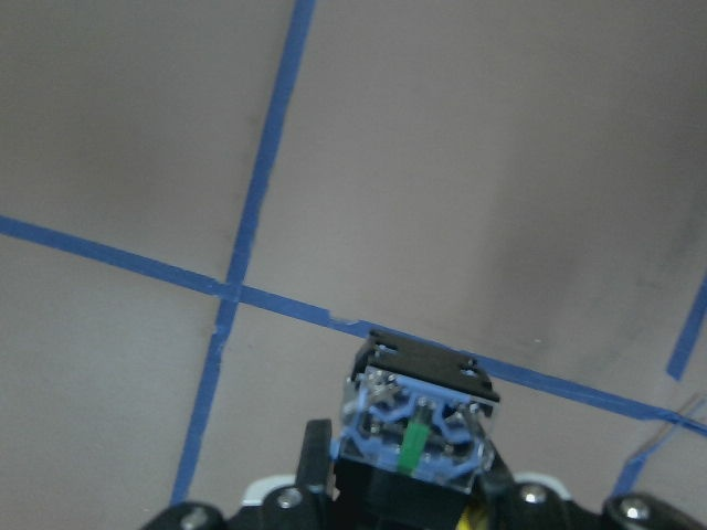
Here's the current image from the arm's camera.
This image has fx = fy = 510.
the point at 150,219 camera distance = 274mm
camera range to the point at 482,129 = 259mm
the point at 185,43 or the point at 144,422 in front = the point at 185,43
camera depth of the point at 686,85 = 252mm
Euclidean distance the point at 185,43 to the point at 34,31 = 77mm
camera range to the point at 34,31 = 258mm
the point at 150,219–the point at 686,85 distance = 281mm
